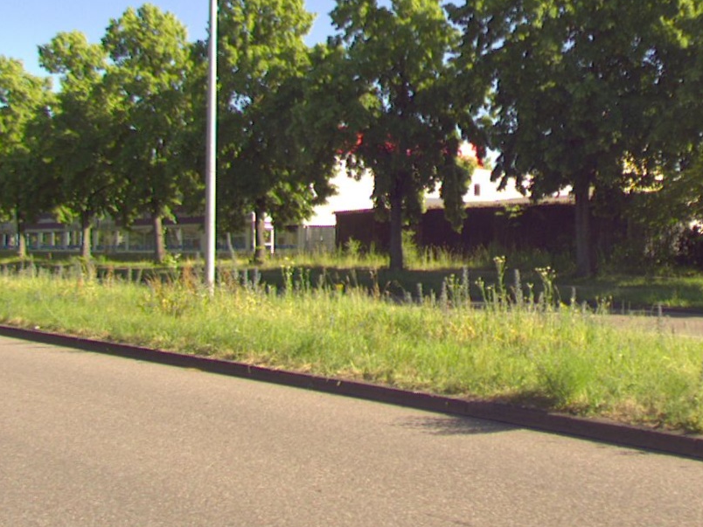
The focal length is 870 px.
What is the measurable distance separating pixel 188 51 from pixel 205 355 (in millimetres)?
44690

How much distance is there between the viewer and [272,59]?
143 feet

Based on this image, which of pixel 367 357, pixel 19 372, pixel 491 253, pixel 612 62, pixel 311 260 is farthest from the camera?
pixel 311 260

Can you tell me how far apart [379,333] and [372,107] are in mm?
27350

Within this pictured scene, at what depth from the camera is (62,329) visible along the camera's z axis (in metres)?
12.9

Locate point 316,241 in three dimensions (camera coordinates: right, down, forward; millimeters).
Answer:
(-2069, -1370, 56405)

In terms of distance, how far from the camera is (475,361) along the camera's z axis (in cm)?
867

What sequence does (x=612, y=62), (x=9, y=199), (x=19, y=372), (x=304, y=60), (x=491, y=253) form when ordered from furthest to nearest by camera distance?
1. (x=9, y=199)
2. (x=304, y=60)
3. (x=491, y=253)
4. (x=612, y=62)
5. (x=19, y=372)

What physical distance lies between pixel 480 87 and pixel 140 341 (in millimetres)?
21348

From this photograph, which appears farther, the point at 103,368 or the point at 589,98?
the point at 589,98

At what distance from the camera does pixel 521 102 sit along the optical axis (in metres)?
29.2

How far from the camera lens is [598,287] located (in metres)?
30.4

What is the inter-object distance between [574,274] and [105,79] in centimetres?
2916

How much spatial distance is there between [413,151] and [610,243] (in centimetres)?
1138

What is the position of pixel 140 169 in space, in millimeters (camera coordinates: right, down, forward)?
(-11606, -5185, 50490)

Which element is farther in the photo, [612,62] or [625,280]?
[625,280]

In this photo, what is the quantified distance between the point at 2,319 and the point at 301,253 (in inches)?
1670

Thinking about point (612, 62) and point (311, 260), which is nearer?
point (612, 62)

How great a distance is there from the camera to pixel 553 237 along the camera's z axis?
139 feet

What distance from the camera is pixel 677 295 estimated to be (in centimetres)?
2705

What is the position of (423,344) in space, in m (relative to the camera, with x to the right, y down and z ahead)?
(0.85, 0.91, 10.06)

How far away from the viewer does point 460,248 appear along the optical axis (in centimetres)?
4683

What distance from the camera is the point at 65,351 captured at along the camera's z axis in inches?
490
